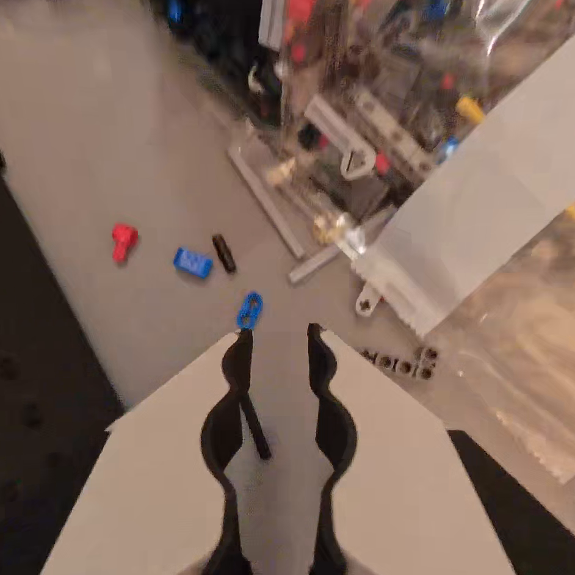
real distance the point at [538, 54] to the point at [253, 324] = 5 inches.
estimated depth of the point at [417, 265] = 8 inches.
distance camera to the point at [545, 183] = 7 inches.
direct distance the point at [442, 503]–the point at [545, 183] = 5 inches.
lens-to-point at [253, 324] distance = 8 inches.
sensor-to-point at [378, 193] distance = 8 inches.
